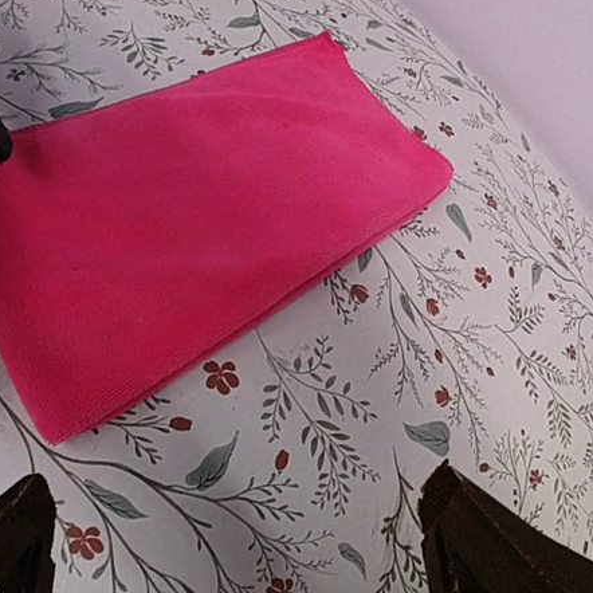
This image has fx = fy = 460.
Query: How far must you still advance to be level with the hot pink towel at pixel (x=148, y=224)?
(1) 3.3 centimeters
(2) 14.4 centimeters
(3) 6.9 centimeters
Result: 2
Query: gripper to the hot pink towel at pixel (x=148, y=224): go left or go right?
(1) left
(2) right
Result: 1
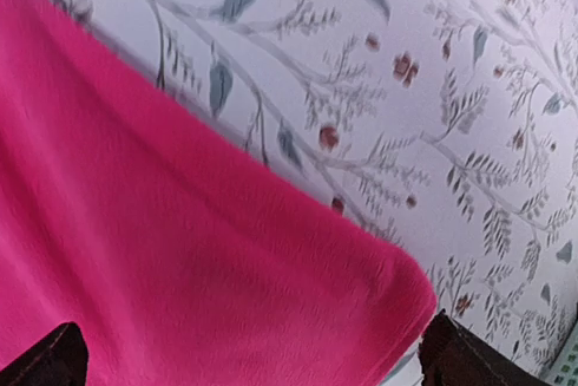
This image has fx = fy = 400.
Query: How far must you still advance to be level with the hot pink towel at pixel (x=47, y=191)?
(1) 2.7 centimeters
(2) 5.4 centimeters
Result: 2
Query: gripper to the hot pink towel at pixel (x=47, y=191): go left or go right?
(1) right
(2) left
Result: 2
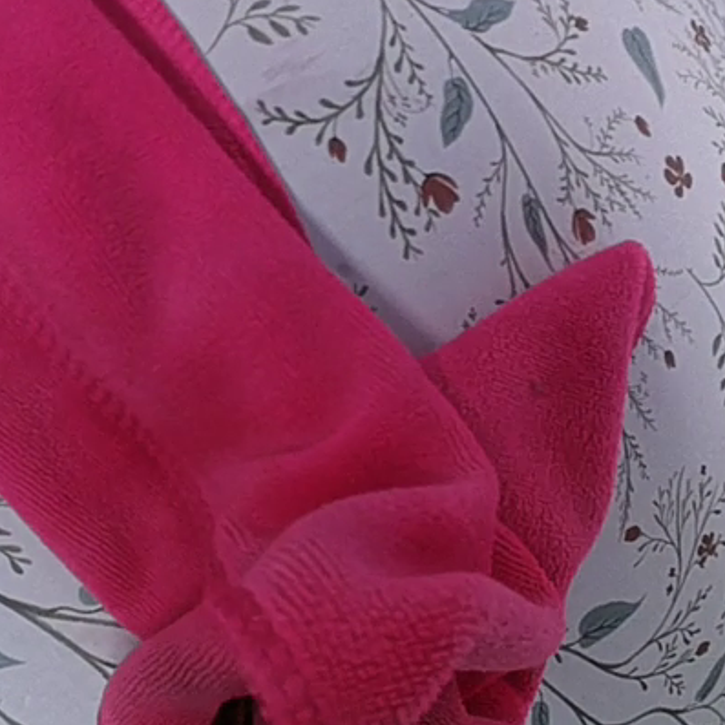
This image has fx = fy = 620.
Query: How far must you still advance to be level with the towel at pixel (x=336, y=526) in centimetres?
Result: 1.5 centimeters.
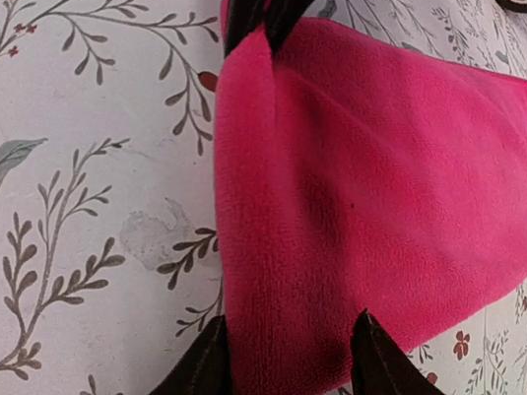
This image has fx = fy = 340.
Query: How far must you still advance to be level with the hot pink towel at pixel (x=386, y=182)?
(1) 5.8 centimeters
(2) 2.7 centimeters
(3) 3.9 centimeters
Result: 1
